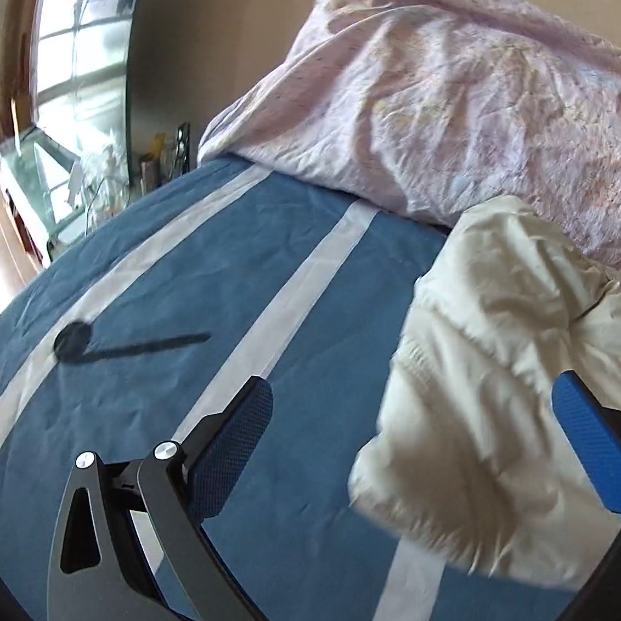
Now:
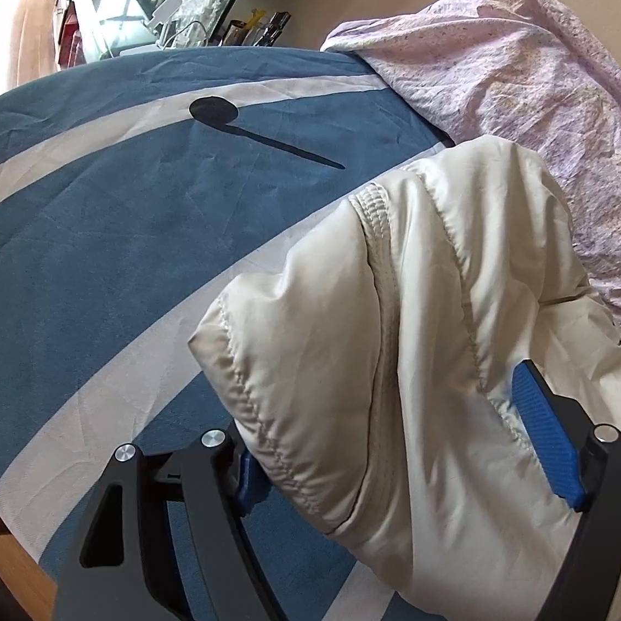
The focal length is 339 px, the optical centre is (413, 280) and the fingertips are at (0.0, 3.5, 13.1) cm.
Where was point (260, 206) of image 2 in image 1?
[127, 444]
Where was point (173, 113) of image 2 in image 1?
[43, 365]
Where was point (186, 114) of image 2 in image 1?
[52, 360]
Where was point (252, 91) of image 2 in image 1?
[104, 290]
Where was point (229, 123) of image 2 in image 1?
[85, 350]
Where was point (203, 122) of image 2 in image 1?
[66, 363]
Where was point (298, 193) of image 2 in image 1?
[160, 407]
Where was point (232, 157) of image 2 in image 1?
[95, 393]
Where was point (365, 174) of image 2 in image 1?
[238, 327]
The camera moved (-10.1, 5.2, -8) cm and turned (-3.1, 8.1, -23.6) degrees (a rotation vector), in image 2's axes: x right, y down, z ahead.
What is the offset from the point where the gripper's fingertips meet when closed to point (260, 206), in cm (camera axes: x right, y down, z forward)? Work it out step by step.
In image 1: (127, 444)
Lens distortion: too large to triangulate
Depth ~ 17.3 cm
Right of the camera ~ -8.5 cm
Down from the camera ~ -4.1 cm
Offset = (right, down, depth) - fingertips = (-8.5, -4.1, 17.3) - (0.0, 3.5, 13.1) = (-8.5, -7.6, 4.2) cm
Between the fingers? no
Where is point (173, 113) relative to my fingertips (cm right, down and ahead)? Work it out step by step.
In image 1: (43, 365)
Lens distortion: too large to triangulate
Depth ~ 15.3 cm
Right of the camera ~ -15.0 cm
Down from the camera ~ -10.4 cm
Offset = (right, down, depth) - fingertips = (-15.0, -10.4, 15.3) - (0.0, 3.5, 13.1) = (-15.0, -13.9, 2.2) cm
Between the fingers? no
